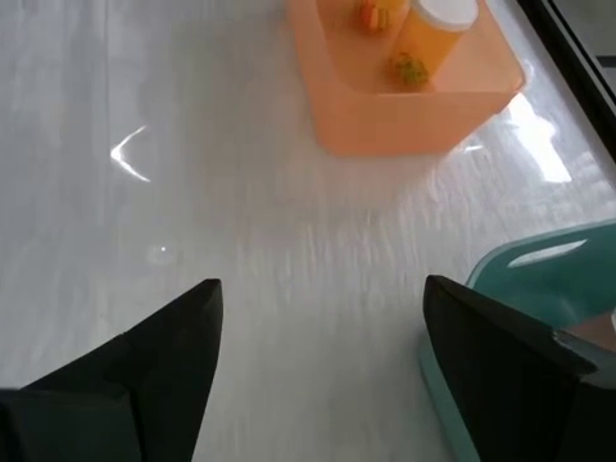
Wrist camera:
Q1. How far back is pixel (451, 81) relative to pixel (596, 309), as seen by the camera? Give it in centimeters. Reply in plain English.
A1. It's 6.3 cm deeper.

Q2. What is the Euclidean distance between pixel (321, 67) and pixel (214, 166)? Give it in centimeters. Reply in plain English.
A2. About 9.1 cm, straight-line.

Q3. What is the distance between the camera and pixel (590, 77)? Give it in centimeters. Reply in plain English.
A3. Around 35.5 cm.

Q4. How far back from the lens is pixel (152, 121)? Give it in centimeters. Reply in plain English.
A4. It's roughly 27.1 cm from the lens.

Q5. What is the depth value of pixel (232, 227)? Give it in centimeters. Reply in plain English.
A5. About 25.1 cm.

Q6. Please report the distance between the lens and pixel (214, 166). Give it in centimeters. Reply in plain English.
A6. About 26.6 cm.

